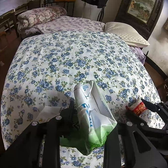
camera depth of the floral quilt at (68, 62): 19.6 centimeters
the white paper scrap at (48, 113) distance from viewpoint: 12.2 centimeters
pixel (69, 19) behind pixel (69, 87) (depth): 76.2 centimeters
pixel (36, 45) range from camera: 21.4 centimeters
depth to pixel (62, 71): 17.9 centimeters
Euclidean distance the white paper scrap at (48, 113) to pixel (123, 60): 26.1 centimeters
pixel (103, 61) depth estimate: 21.8 centimeters
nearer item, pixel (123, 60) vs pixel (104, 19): pixel (123, 60)
